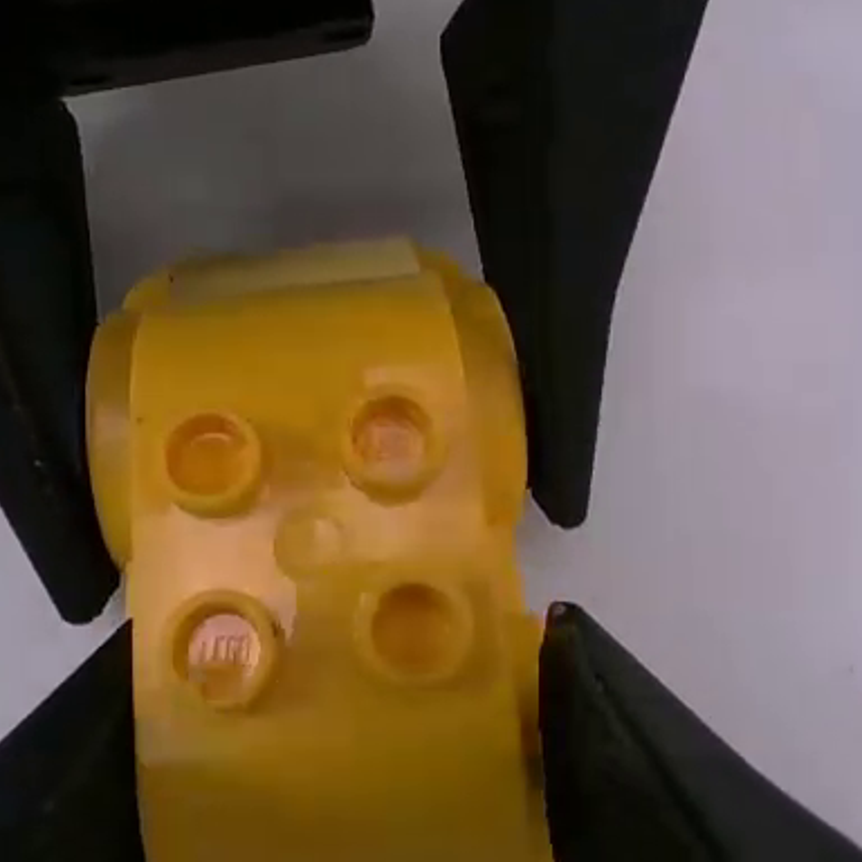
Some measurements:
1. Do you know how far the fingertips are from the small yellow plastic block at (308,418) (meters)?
roughly 0.029 meters
